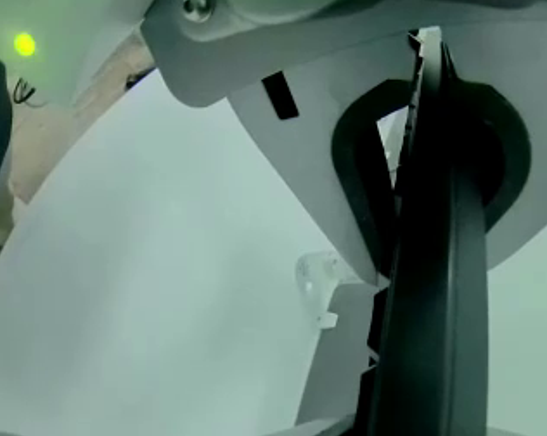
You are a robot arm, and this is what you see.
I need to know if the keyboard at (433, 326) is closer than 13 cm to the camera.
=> Yes.
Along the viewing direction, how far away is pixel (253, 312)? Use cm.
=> About 52.1 cm.
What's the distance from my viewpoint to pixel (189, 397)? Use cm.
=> About 41.5 cm.
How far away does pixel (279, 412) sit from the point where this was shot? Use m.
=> About 0.495 m.
